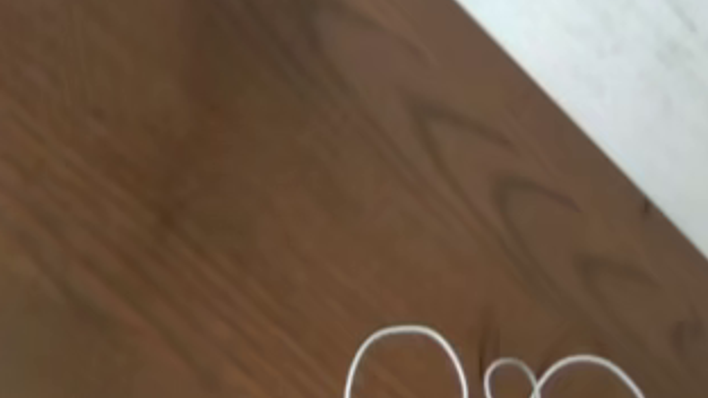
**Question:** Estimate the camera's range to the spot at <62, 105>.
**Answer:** 412 mm

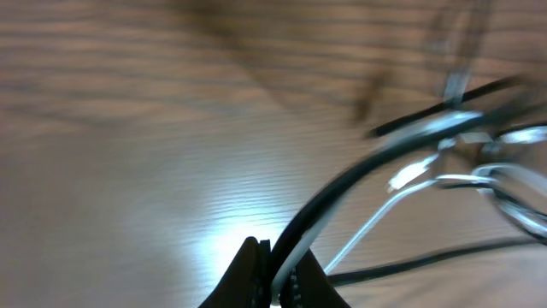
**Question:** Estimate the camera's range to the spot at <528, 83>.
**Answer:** 241 mm

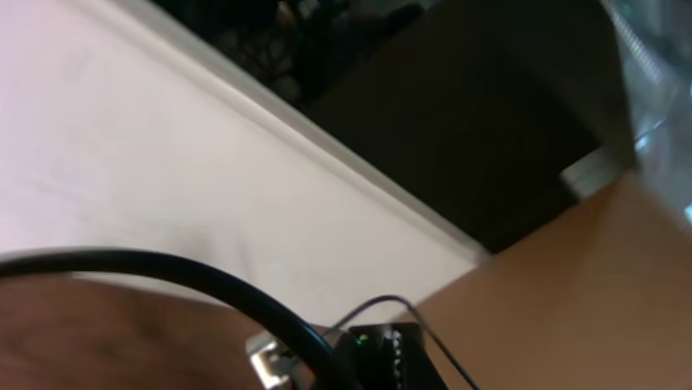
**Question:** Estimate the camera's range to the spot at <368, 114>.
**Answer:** 687 mm

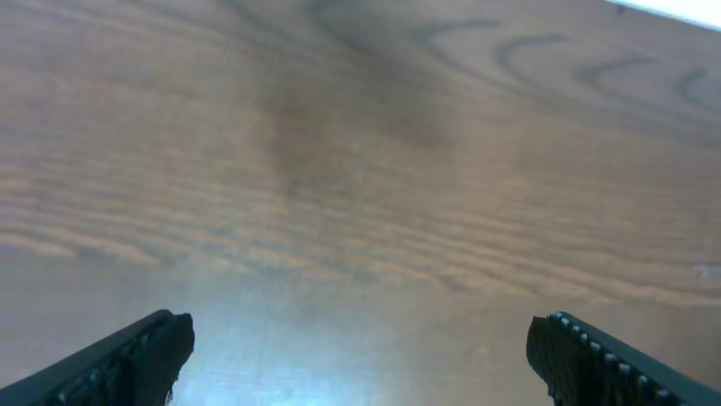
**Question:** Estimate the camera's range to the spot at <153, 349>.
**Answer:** 84 mm

